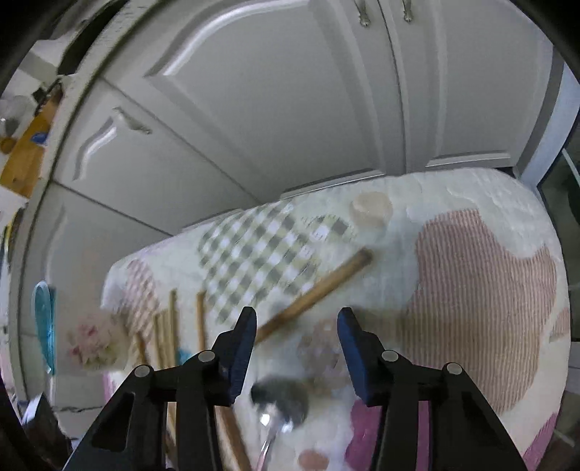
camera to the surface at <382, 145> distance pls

44.8cm.

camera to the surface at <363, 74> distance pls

27.2cm.

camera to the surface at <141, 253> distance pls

24.5cm.

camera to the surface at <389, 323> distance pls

11.4cm.

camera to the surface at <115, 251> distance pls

60.4cm.

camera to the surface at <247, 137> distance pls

42.0cm.

